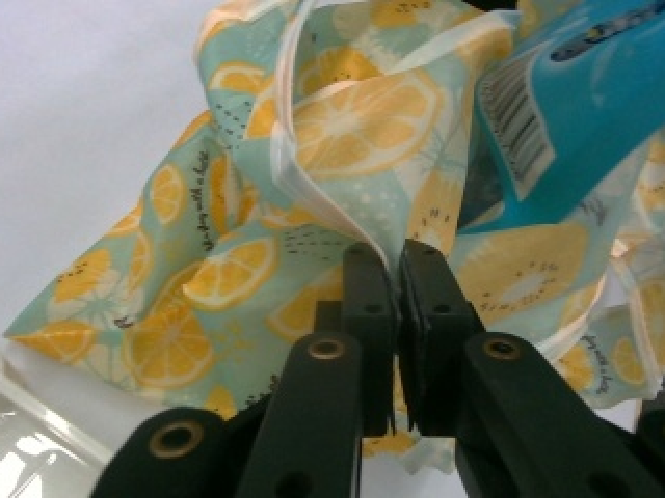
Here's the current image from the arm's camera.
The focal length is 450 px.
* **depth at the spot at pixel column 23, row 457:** 17.9 cm.
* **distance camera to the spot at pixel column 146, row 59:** 28.8 cm.
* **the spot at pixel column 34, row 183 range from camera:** 23.1 cm.
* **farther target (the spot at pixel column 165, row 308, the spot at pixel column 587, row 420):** The spot at pixel column 165, row 308.
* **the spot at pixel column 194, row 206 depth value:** 20.6 cm.
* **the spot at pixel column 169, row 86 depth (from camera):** 28.6 cm.
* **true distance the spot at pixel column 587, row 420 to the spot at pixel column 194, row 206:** 18.3 cm.
